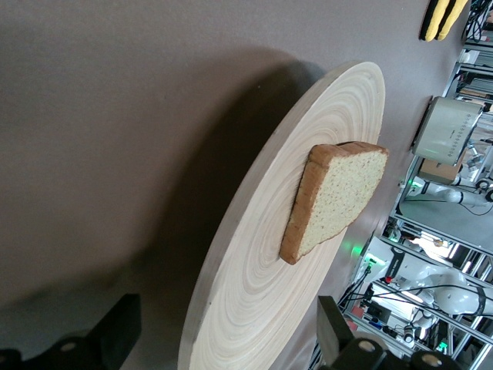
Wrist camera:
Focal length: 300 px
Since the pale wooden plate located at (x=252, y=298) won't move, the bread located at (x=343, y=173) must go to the left in the image to meet it.
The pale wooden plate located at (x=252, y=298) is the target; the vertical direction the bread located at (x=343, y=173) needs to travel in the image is down.
